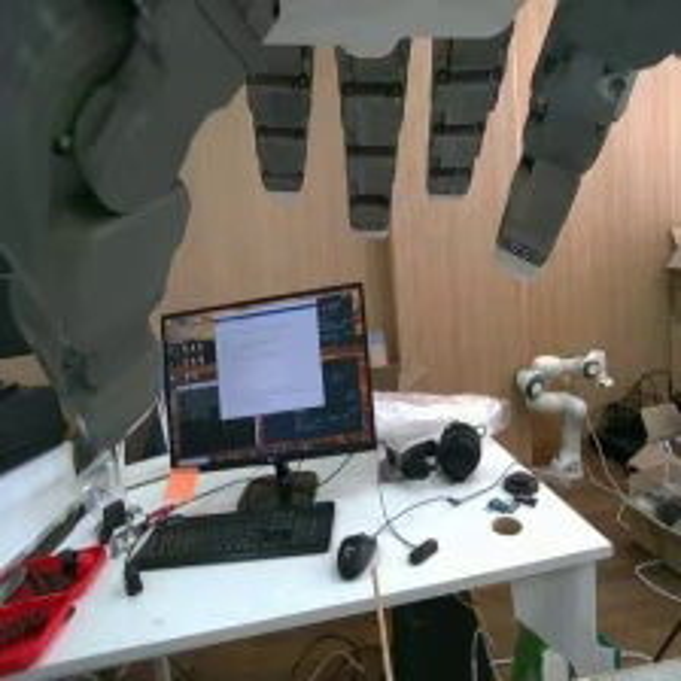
sensor-to-pixel (433,232) distance: 2.52m
pixel (466,649) vs pixel (190,624) closest: pixel (190,624)
range pixel (466,649) to pixel (642,630): 1.00m
pixel (597,314) to pixel (642,630) depth separation: 1.13m
